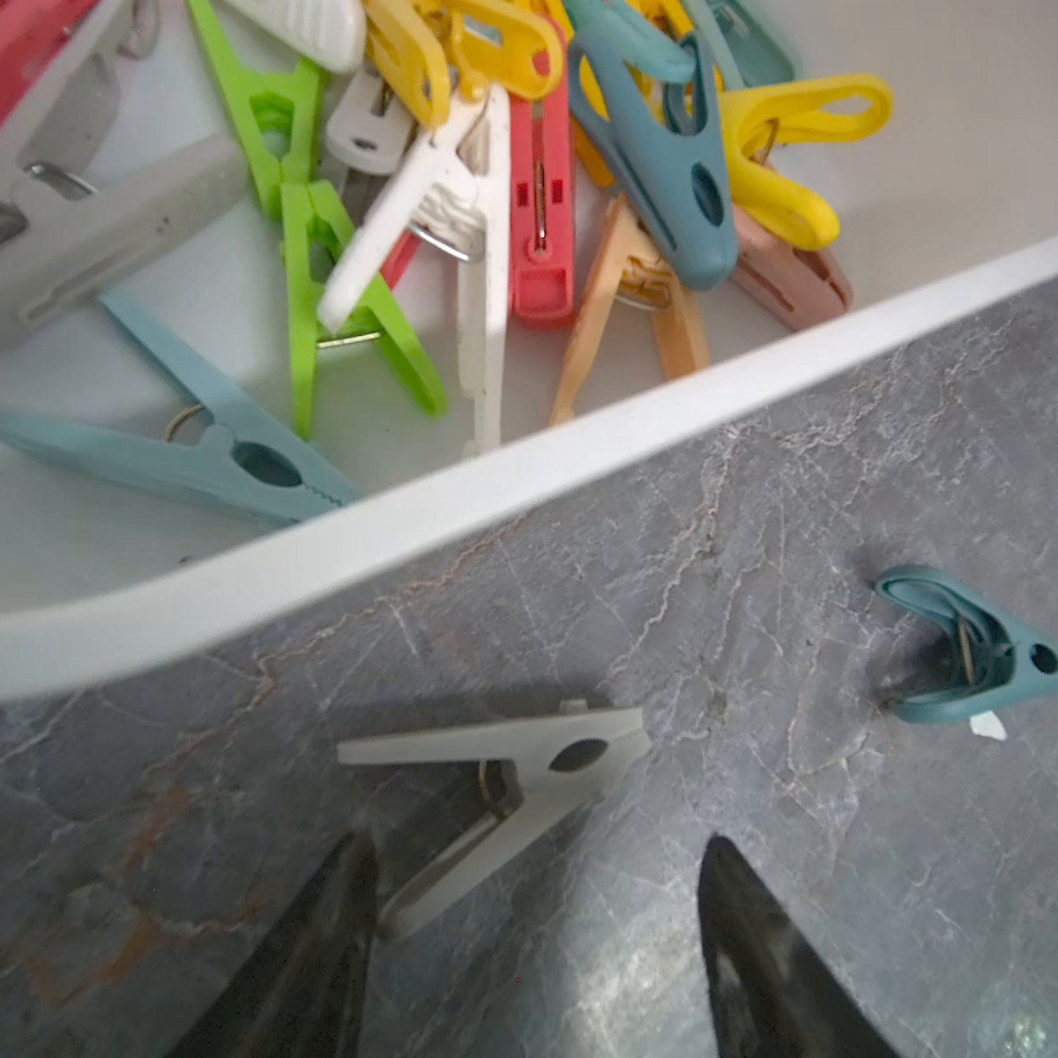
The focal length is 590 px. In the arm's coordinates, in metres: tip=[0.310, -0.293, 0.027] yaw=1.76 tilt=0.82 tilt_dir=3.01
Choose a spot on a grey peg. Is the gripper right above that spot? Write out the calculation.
Grey peg: at (537, 789)
Where the gripper would land: (511, 843)
Offset right in the image ≈ 0.004 m
Offset up in the image ≈ 0.008 m
Image right, in the arm's axes = (cos(yaw), sin(yaw)) = (cos(1.76), sin(1.76)) = (-0.188, 0.982)
Image up, in the arm's axes = (-sin(yaw), cos(yaw)) = (-0.982, -0.188)
Move = offset right × image right + offset up × image up = 0.004 × (-0.188, 0.982) + 0.008 × (-0.982, -0.188) = (-0.009, 0.002) m
Goal = tip + move = (0.310, -0.293) + (-0.009, 0.002) = (0.301, -0.291) m
Length of the move = √((-0.009)² + 0.002²) = 0.009 m
Lined up (within 0.02 m)? 0.009 < 0.02, so yes
